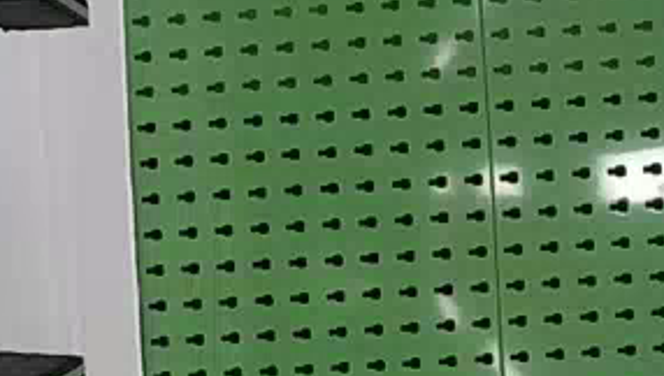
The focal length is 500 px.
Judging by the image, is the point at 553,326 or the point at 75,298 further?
the point at 553,326

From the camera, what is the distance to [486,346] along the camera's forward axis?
69.9cm

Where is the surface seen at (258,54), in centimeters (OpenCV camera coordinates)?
(-10.3, -18.7, 69.8)

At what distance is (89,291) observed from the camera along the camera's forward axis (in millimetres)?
665

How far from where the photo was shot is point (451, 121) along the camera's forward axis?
0.702 m

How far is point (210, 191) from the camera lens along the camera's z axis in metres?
0.693

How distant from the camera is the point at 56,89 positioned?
0.654m

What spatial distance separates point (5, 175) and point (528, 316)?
71.9cm

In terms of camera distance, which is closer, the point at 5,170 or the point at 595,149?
the point at 5,170

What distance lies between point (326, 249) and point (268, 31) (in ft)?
1.035

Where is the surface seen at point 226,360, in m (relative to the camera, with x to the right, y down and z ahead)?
(-0.147, 0.241, 0.692)

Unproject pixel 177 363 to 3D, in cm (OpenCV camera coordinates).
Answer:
(-21.6, 24.5, 69.0)

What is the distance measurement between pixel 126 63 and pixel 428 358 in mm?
588

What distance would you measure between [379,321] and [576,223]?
0.305m

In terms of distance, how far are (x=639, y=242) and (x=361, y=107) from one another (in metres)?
0.430

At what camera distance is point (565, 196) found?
70.4cm

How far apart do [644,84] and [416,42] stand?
1.059 feet

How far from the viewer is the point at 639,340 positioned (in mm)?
703

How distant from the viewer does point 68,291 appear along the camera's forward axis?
0.654m

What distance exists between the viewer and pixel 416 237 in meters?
0.699

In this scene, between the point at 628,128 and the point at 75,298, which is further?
the point at 628,128
